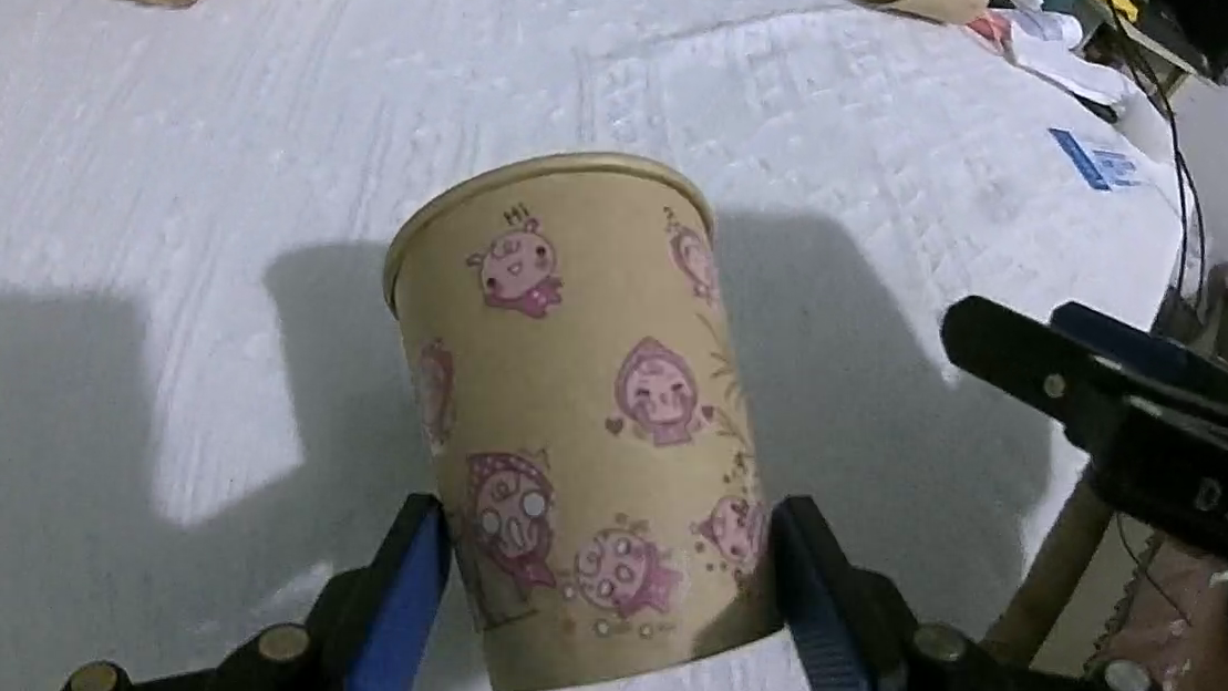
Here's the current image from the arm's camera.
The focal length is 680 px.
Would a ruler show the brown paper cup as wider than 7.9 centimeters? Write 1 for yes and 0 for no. 0
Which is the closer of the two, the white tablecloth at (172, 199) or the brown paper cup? The brown paper cup
